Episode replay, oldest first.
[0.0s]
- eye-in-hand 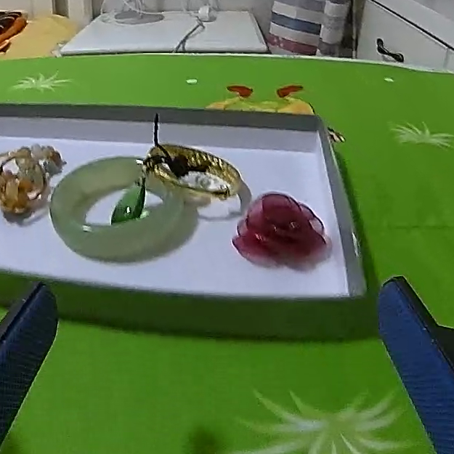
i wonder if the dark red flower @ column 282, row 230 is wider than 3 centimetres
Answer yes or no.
Yes

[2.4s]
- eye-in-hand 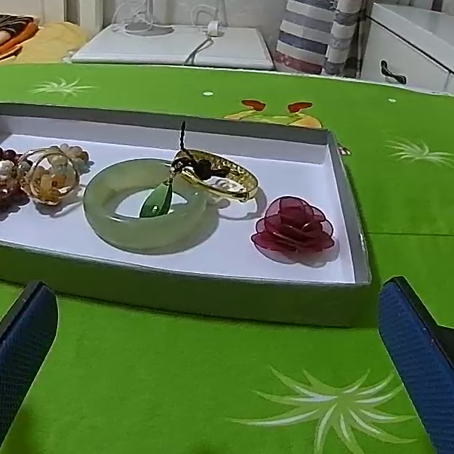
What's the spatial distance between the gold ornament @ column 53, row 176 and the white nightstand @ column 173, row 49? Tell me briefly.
96.7 centimetres

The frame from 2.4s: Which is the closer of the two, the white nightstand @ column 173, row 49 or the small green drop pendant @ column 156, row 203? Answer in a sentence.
That would be the small green drop pendant.

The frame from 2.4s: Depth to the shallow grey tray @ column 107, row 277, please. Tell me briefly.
21.1 centimetres, roughly.

